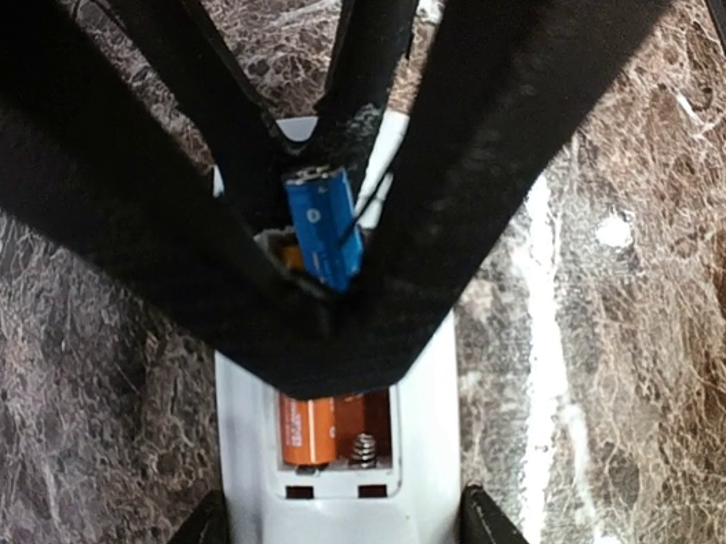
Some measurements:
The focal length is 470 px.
Pixel (270, 524) is at a depth of 3 inches.
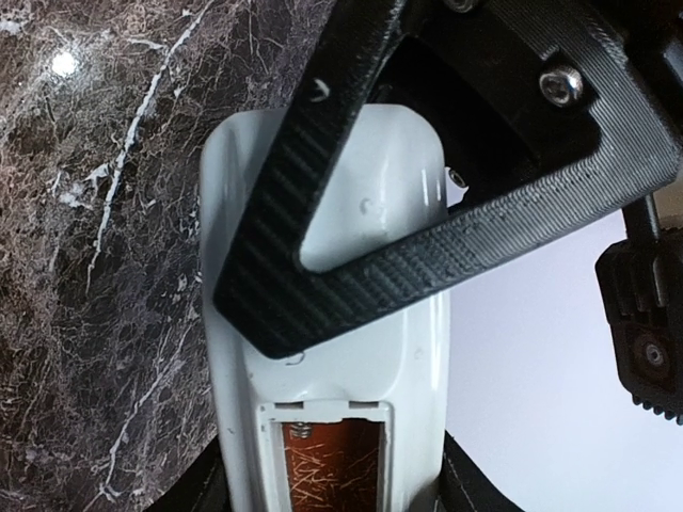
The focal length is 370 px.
Pixel (577, 409) is at a depth of 19 inches.
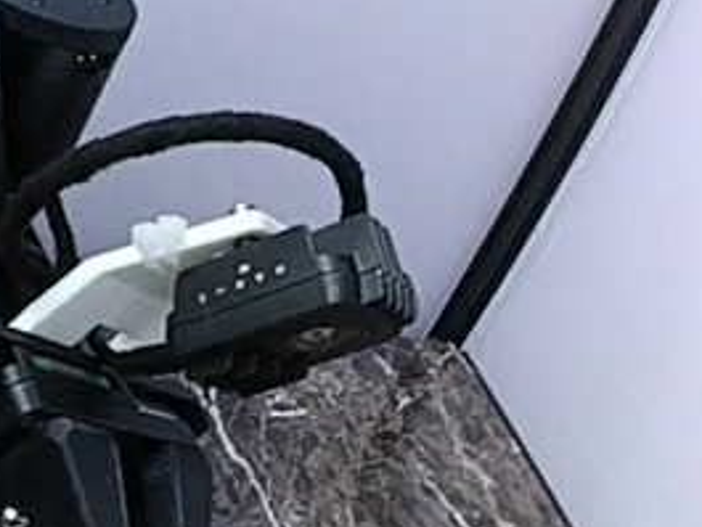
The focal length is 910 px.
Pixel (660, 62) is at a depth of 33 inches.
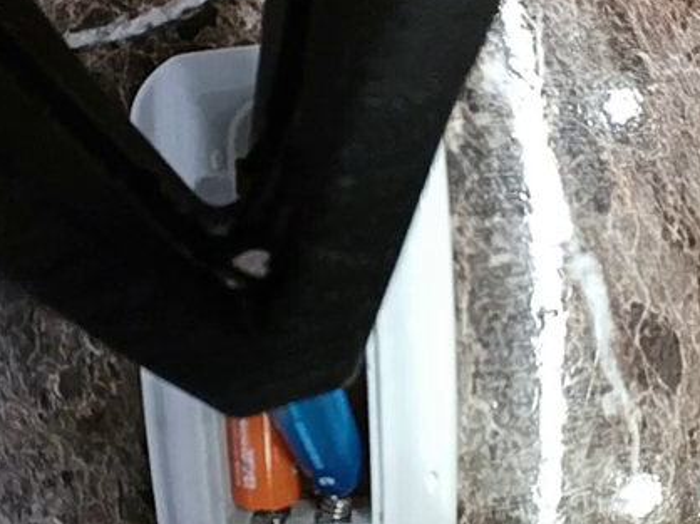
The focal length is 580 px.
Pixel (516, 523) is at a depth of 4 inches.
